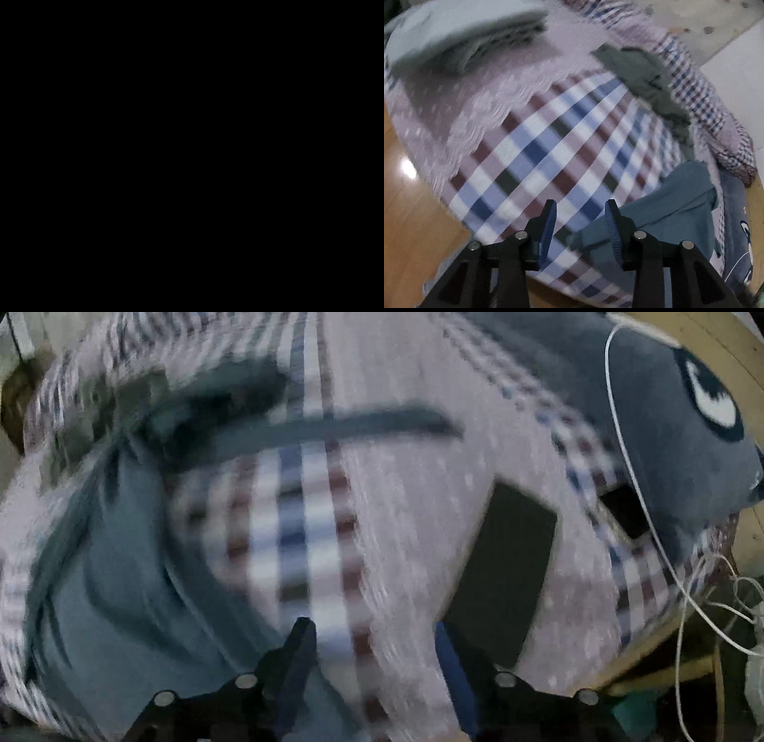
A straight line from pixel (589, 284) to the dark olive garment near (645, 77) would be forty-nine centimetres long.
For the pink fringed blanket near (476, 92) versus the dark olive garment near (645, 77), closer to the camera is the pink fringed blanket.
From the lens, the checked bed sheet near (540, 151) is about nineteen centimetres away.
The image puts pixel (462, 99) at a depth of sixteen centimetres.
